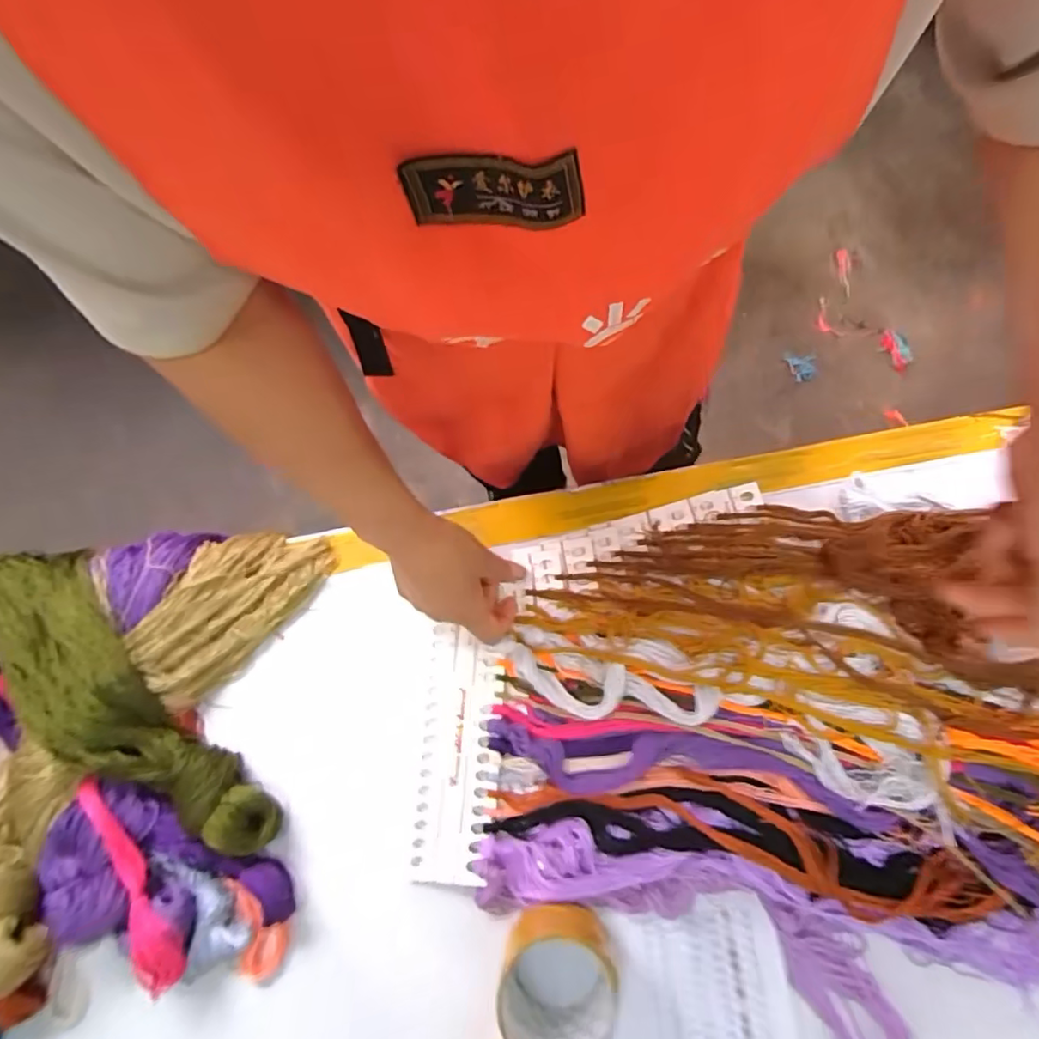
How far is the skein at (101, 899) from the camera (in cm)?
47.0
